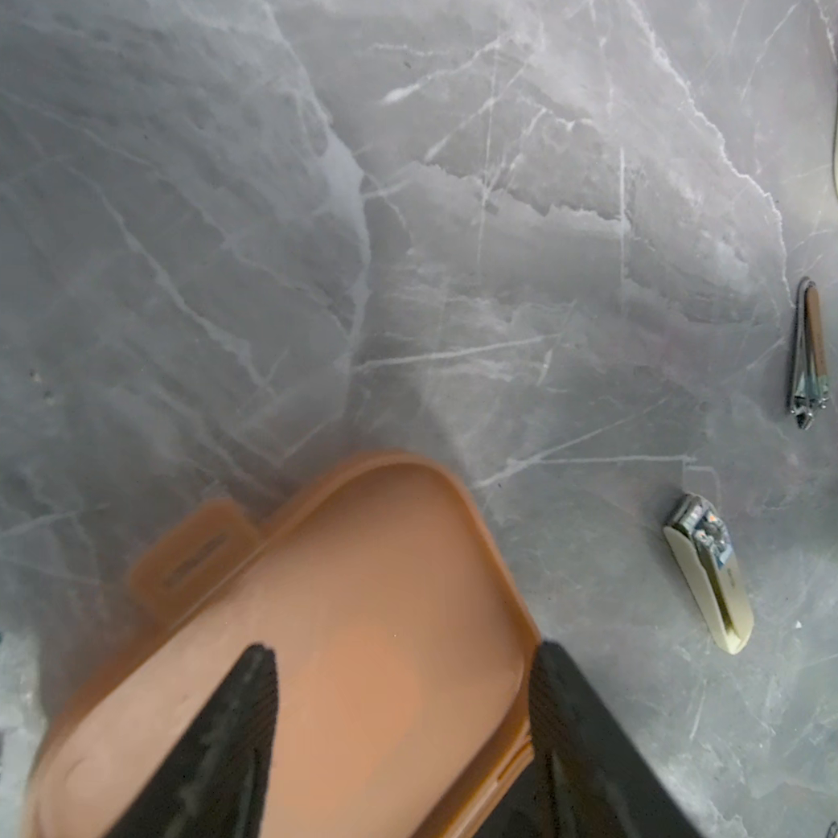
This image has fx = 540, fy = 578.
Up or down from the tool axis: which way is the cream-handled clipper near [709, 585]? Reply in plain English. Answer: The gripper should go down.
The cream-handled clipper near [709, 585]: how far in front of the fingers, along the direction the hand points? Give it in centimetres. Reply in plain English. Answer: 9.2 centimetres from the fingertips.
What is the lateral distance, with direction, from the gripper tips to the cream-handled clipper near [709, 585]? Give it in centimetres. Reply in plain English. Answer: Best guess: 11.8 centimetres right.
